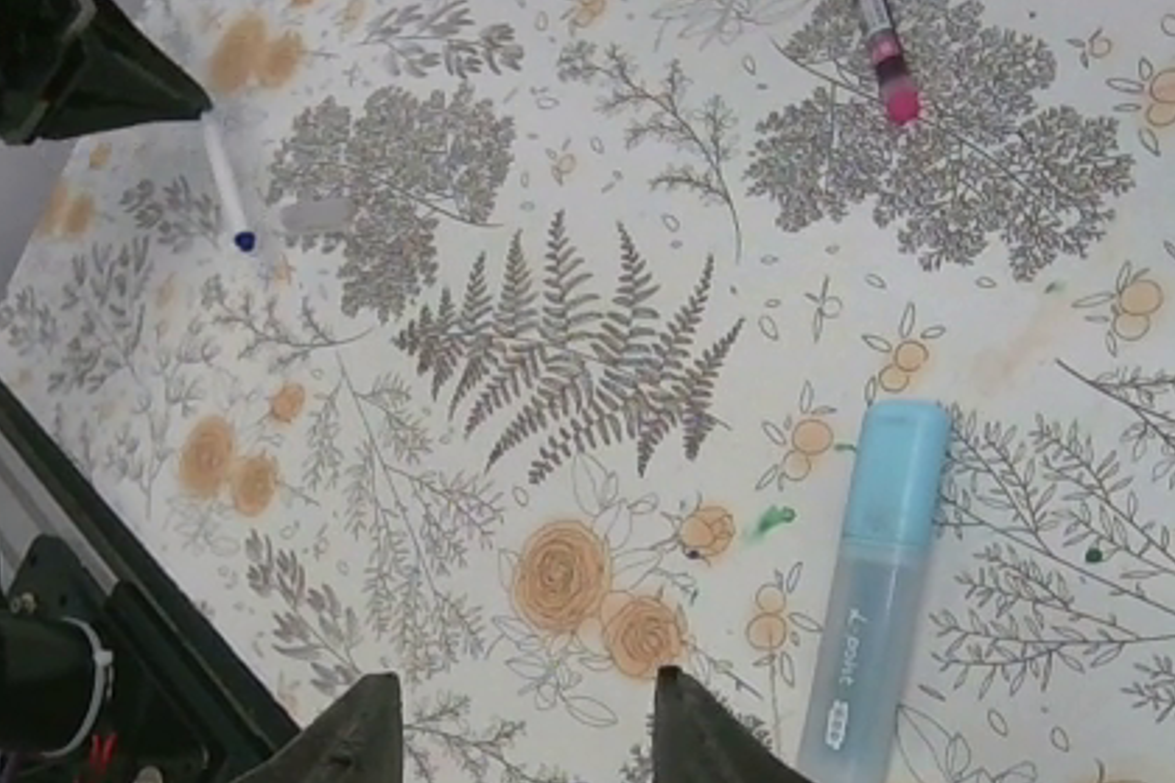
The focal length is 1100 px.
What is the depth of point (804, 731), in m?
0.309
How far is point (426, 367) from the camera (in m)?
0.437
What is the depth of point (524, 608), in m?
0.386
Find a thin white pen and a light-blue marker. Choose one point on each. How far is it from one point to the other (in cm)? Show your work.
Thin white pen: at (225, 177), depth ~ 52.9 cm
Light-blue marker: at (874, 602), depth ~ 29.6 cm
Difference in the image plane ~ 31.1 cm
Depth difference = 52.9 - 29.6 = 23.3 cm
Straight-line distance = sqrt(difference in the image plane**2 + depth difference**2) = sqrt(31.1**2 + 23.3**2) = 38.9 cm
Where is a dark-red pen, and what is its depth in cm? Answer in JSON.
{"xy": [865, 1], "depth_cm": 34.2}
